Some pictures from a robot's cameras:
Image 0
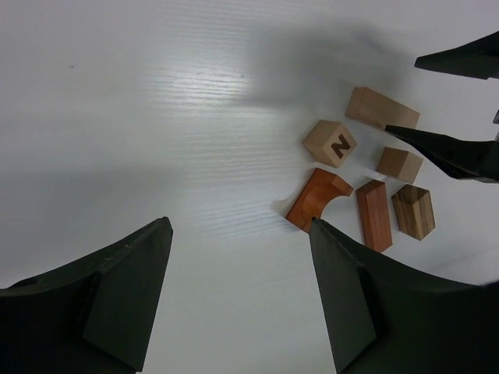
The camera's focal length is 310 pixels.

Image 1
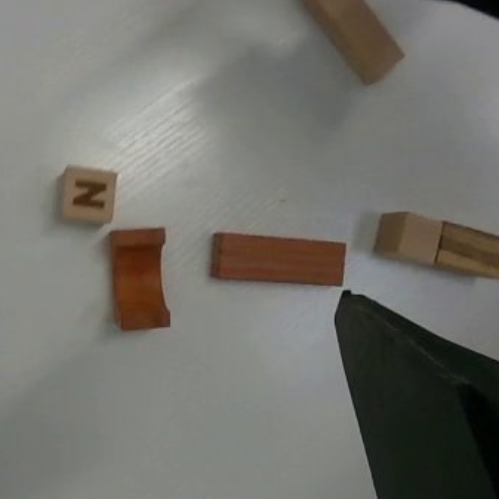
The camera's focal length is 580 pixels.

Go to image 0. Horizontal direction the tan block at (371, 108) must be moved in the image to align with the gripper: left.
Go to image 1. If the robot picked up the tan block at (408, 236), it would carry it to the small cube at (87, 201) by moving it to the left in the frame.
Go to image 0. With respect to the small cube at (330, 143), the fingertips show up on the left side of the frame.
